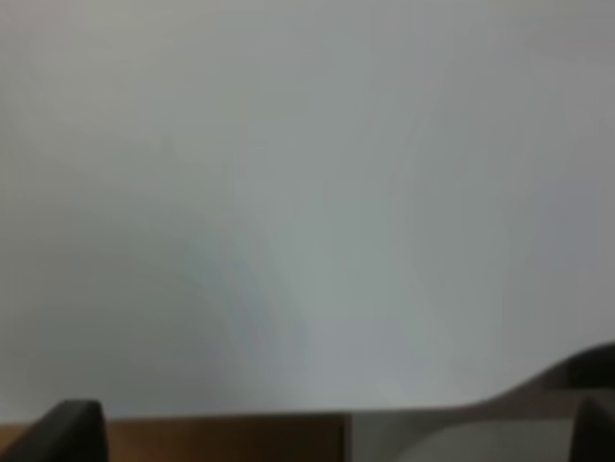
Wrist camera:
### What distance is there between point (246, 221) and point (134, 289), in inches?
That's roughly 1.2 inches.

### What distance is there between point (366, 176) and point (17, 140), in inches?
That's roughly 3.1 inches.

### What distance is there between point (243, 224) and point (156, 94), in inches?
That's roughly 1.4 inches.

